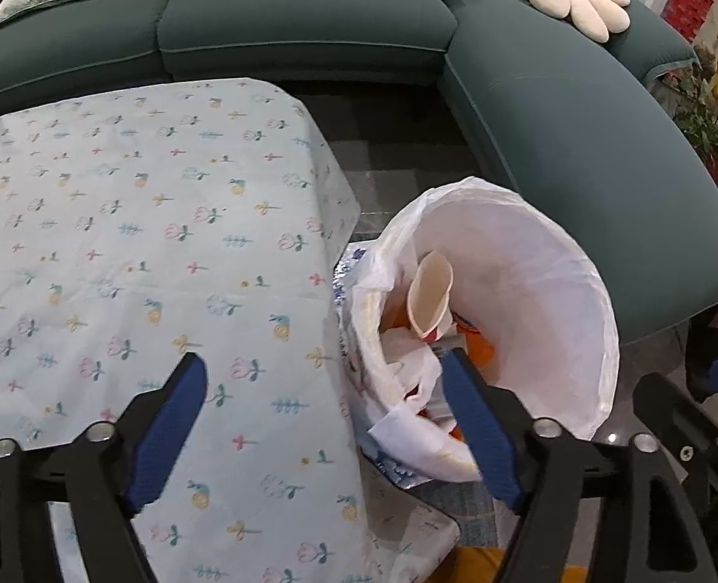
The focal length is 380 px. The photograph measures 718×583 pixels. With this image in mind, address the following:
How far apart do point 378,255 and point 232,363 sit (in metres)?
0.130

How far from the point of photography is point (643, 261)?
18.53 inches

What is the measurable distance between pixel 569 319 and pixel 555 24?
1010mm

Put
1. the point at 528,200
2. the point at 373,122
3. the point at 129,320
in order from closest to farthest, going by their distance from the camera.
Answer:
the point at 129,320 < the point at 528,200 < the point at 373,122

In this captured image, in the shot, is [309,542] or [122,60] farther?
[122,60]

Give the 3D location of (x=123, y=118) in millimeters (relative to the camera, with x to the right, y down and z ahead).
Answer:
(-266, -193, 333)

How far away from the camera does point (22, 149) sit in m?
0.289

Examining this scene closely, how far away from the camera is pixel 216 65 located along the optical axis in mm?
686

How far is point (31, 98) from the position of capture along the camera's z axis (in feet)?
1.824

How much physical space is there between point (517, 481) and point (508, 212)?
31.7cm

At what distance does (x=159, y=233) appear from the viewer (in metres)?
0.281

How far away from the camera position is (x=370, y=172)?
3.110ft

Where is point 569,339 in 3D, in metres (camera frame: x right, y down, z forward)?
(0.220, 0.054, 0.348)

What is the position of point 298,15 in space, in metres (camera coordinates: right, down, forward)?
(-0.117, -0.587, 0.640)

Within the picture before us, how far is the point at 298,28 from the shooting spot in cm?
65.7

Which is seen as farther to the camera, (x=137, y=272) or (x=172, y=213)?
(x=172, y=213)

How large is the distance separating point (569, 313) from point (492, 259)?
0.106 m

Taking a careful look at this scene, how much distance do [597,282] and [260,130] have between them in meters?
0.373

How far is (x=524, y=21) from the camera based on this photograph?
0.755m

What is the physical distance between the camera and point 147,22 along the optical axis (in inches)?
22.29

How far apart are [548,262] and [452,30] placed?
27.63 inches

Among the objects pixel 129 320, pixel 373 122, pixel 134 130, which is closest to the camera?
pixel 129 320

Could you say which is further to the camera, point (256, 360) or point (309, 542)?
point (256, 360)
